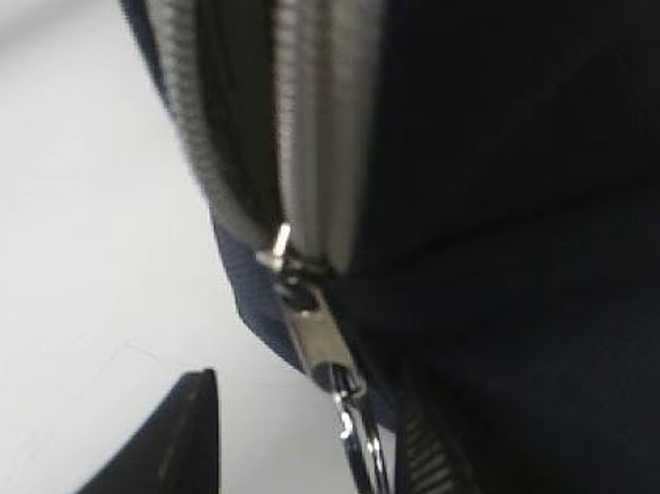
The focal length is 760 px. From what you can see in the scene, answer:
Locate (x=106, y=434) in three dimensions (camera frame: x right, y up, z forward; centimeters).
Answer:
(-6.3, -5.3, 21.3)

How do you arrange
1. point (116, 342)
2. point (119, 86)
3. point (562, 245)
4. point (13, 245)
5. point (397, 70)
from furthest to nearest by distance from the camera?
point (119, 86) > point (13, 245) > point (116, 342) > point (562, 245) > point (397, 70)

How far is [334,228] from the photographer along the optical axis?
86mm

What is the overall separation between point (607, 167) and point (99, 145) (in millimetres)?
269

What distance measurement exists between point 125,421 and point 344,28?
17.5 centimetres

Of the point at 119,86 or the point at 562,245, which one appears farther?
the point at 119,86

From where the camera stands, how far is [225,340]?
22.6 cm

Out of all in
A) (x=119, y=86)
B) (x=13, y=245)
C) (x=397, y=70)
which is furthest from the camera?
(x=119, y=86)

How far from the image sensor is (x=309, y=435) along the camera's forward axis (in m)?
0.195

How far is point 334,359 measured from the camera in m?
0.113

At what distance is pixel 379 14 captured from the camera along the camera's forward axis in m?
0.063

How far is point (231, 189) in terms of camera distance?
0.292ft

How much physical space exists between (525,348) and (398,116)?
0.159ft

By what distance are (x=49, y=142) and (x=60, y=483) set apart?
0.590 feet

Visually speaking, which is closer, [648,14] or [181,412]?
[648,14]

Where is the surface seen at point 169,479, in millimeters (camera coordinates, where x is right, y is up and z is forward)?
(-18, -26, 84)

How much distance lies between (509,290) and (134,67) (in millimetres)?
303

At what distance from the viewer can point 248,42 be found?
0.080 meters

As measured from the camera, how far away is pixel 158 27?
7.9cm

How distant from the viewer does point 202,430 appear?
0.100 metres

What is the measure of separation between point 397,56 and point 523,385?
59mm

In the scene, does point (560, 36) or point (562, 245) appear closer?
point (560, 36)

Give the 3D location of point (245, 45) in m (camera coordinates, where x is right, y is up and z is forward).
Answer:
(-0.009, 0.021, 0.080)
